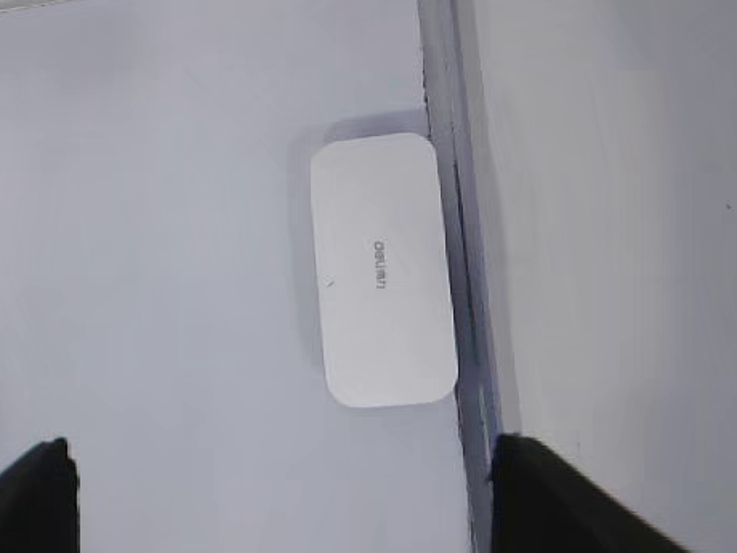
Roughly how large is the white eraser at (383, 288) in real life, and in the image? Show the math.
True span ~ 13.7 cm
Edges: (370, 138), (394, 404)
Span in pixels = sqrt((394 - 370)**2 + (404 - 138)**2) = 267 px
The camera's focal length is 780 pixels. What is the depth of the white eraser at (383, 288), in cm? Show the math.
Depth = focal length * true span / span in pixels = 780 * 13.7 / 267 = 40.0 cm
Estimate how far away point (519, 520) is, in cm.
10.7
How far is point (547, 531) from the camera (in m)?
0.098
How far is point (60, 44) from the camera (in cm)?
45.9
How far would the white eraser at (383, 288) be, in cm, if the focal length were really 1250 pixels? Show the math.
Depth = focal length * true span / span in pixels = 1250 * 13.7 / 267 = 64.1 cm
